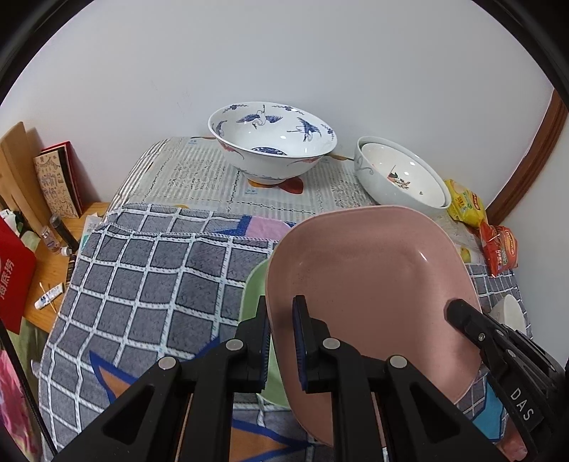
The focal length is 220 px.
### What's the depth of the pink plate at (x=366, y=284) in this frame? Reply in plain English.
The pink plate at (x=366, y=284) sits about 0.143 meters away.

### For this photo, is point (x=234, y=74) or point (x=326, y=243) closer to the camera? Reply in plain English.
That would be point (x=326, y=243).

### What distance separates point (x=108, y=173) from the camera? Reply in plain English.
Close to 0.395 meters.

### what is distance of point (x=330, y=348) to the camera
Reply in plain English.
About 0.075 meters from the camera.

### Which is closer to where the photo was taken from, point (x=404, y=279) or point (x=345, y=79)? Reply in plain English.
Pretty sure it's point (x=404, y=279).

### Where along the depth axis is point (x=352, y=414), counting from the camera? Reply in plain English.
Maybe 0.045 meters.

